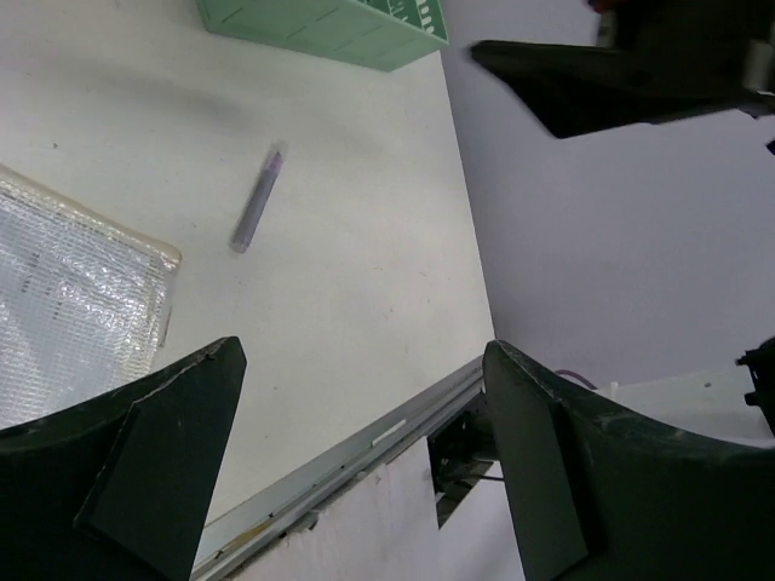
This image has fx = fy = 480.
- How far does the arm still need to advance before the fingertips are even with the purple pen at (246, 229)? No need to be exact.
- Approx. 19 cm
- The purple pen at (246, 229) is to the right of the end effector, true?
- No
